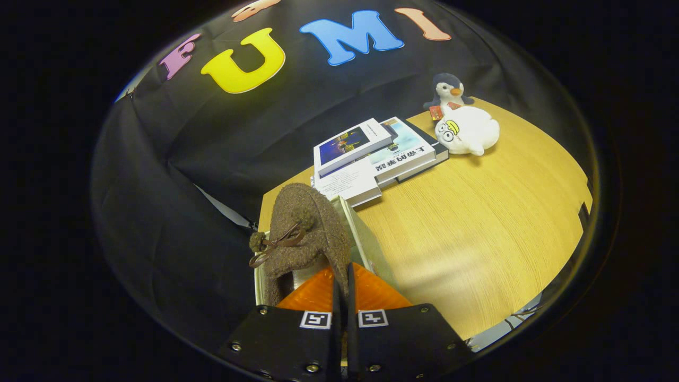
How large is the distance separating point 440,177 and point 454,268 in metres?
0.25

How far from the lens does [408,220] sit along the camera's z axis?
1.188 ft

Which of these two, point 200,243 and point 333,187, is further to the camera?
point 200,243

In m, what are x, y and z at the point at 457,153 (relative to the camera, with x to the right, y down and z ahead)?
(0.297, -0.135, 0.374)

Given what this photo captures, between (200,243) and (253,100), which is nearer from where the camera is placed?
(253,100)

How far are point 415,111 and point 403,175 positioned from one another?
48.5 cm

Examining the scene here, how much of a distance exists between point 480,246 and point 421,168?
0.26 m

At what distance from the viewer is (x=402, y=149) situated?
1.328 feet

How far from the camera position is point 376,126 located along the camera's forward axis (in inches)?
18.72

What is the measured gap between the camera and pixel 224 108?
472 mm

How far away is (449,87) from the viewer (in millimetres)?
326

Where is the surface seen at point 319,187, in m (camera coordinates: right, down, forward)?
(-0.067, -0.033, 0.452)

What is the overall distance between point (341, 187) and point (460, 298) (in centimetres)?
38.2

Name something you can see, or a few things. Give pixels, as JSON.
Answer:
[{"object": "brown fuzzy fabric shoe", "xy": [305, 233]}]

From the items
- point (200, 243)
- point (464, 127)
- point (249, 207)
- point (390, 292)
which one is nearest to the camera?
point (390, 292)

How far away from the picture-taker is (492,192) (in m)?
0.29

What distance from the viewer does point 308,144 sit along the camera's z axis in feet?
2.28

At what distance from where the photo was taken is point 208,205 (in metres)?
0.71
